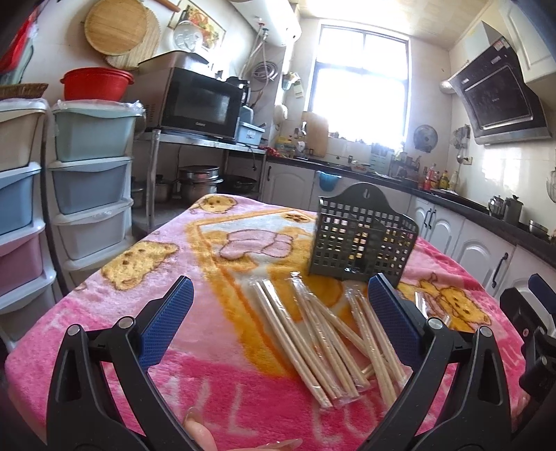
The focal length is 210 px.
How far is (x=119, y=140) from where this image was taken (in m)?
0.515

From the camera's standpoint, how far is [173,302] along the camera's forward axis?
0.271 ft

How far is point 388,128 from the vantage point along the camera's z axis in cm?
195.2

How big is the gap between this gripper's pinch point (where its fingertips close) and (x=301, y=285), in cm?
18.5

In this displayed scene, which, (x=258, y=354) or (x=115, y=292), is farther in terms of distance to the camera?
(x=115, y=292)

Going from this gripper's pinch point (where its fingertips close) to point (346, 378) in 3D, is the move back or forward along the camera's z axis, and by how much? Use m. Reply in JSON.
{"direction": "forward", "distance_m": 0.020}

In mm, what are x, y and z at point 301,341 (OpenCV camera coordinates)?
(25, 126, 200)

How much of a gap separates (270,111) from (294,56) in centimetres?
88.6

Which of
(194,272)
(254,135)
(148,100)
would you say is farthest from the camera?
(254,135)

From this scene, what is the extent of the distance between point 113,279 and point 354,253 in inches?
14.26

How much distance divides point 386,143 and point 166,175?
6.881 feet

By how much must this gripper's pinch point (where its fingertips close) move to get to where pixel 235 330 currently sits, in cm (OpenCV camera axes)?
(-4.4, 8.0, 7.2)

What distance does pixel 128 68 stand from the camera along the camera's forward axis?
63.0 cm

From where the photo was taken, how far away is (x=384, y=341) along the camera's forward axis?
7.81 inches

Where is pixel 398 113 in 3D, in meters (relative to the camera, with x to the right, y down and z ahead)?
(1.342, -1.201, 1.880)

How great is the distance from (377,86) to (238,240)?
2456 mm

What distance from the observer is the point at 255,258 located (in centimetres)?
36.5

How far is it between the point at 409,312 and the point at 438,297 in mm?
358

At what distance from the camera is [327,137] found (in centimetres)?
208.2

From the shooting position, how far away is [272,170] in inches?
68.75

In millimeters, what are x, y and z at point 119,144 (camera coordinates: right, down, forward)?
(-513, -252, 525)

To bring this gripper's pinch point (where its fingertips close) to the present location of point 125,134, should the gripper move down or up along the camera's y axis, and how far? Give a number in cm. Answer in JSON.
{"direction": "up", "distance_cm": 31.9}

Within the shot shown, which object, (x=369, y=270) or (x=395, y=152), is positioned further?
(x=395, y=152)

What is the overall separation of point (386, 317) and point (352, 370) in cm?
12.7

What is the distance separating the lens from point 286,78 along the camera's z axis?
1.835 meters

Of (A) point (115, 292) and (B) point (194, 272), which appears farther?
(B) point (194, 272)

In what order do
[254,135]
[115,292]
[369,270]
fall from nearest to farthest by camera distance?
[115,292]
[369,270]
[254,135]
